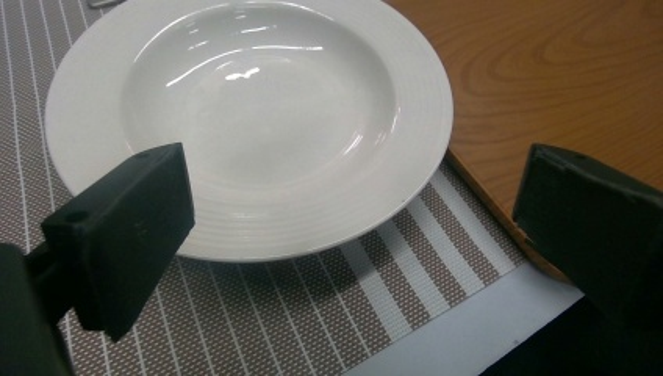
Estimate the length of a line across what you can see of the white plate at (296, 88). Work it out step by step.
Real size ≈ 19.8 cm
Opposite edges: (47, 130), (449, 130)
Size in pixels = 449 − 47 = 402 px
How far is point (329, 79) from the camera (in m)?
0.23
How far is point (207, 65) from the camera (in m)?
0.22
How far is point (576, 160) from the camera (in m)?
0.07
